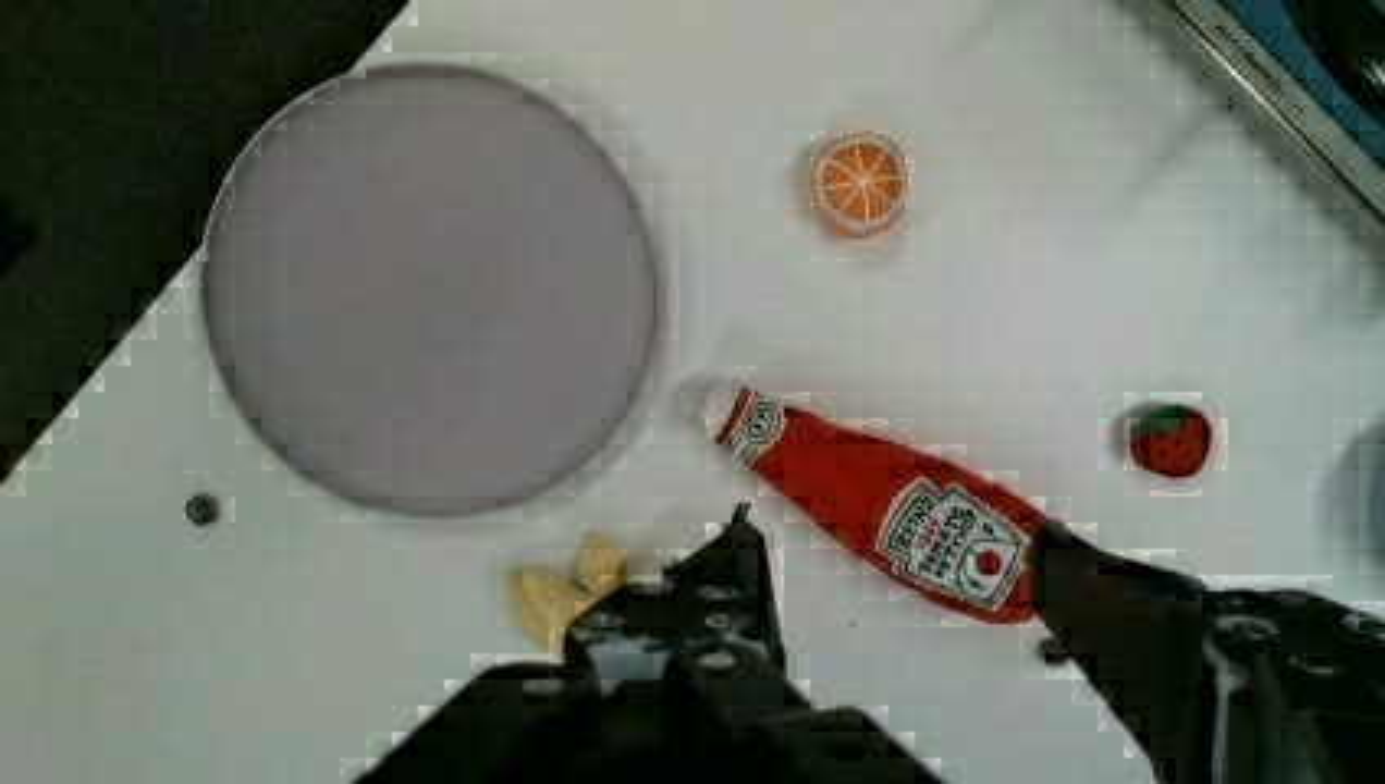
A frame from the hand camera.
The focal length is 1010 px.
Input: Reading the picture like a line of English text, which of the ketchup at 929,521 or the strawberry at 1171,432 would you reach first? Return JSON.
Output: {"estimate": "the ketchup"}
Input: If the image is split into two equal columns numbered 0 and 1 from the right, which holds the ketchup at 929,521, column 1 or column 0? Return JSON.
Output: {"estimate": "column 0"}
